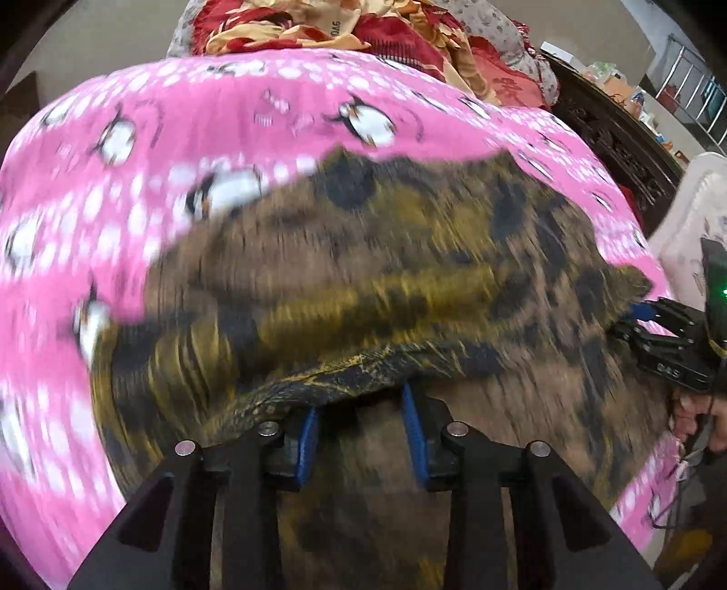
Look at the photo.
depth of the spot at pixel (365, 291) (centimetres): 12.5
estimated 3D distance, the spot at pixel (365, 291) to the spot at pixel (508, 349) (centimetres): 8.6
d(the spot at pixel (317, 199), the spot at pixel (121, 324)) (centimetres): 12.6
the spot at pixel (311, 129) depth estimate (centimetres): 16.1
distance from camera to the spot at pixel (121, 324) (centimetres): 10.2
